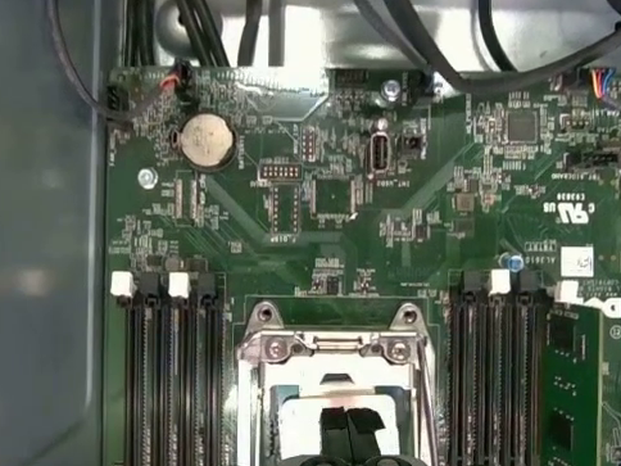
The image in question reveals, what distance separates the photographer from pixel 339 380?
0.624 ft

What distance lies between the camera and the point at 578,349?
0.172m

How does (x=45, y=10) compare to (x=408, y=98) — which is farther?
(x=408, y=98)

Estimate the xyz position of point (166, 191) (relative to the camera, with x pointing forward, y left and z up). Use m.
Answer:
(0.199, 0.056, 0.016)

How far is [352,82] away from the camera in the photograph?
0.200m

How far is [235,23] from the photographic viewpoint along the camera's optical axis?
8.54 inches

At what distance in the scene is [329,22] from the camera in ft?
0.705

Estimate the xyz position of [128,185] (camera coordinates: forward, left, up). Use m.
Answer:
(0.199, 0.071, 0.019)

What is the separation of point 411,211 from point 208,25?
113 mm

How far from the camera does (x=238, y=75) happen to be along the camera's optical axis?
0.201m

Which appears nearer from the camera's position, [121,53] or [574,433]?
[574,433]

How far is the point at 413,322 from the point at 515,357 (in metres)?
0.041

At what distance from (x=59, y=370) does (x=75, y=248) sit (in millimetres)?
42

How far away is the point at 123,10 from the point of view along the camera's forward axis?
21.6 centimetres

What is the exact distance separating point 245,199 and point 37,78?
3.16 inches

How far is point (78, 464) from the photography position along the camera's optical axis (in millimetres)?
182

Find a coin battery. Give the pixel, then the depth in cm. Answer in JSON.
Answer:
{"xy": [208, 141], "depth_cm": 19.4}

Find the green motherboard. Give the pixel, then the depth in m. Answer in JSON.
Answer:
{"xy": [332, 244], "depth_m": 0.198}
